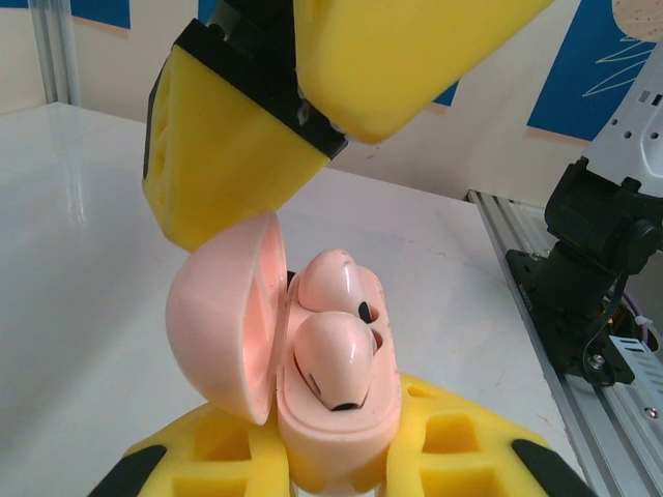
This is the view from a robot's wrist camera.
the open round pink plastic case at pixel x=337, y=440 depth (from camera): 5.7 centimeters.
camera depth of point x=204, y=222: 9.9 centimeters.
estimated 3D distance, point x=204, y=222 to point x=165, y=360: 21.3 centimeters.
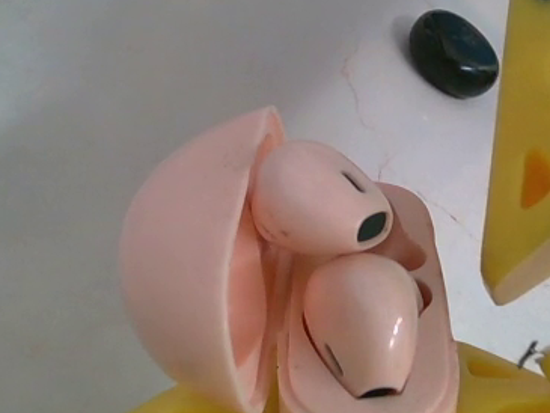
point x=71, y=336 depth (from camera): 14.1 centimeters.
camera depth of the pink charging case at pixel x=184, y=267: 6.1 centimeters.
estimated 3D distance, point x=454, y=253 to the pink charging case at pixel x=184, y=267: 17.1 centimeters.
